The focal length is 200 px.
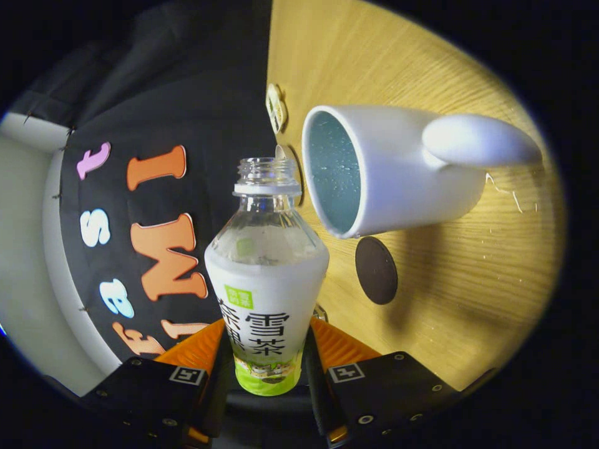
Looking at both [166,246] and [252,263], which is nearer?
[252,263]

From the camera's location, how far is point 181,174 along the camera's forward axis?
1.959ft

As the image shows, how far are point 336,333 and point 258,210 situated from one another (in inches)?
3.84

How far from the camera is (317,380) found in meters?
0.063

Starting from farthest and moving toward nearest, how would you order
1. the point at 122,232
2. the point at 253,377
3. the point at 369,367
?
the point at 122,232, the point at 253,377, the point at 369,367

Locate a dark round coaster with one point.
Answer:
(376, 270)

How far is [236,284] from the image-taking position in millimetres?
74

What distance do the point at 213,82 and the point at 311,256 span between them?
3.157ft

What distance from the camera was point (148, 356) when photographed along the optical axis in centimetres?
57.2

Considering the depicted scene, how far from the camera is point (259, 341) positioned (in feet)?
0.285

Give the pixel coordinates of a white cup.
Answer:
[393, 178]

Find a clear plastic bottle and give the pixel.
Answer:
(266, 280)

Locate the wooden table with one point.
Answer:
(462, 299)

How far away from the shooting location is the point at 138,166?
57.3cm

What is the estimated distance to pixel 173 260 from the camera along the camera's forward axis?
582 millimetres

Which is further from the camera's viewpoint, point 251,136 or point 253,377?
point 251,136

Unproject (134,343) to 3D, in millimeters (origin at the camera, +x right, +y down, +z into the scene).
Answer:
(-765, 669, 565)

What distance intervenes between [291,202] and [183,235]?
0.623m

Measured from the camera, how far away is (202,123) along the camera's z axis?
610mm

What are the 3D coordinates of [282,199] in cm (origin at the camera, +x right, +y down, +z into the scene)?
(-0.7, -1.2, 8.7)
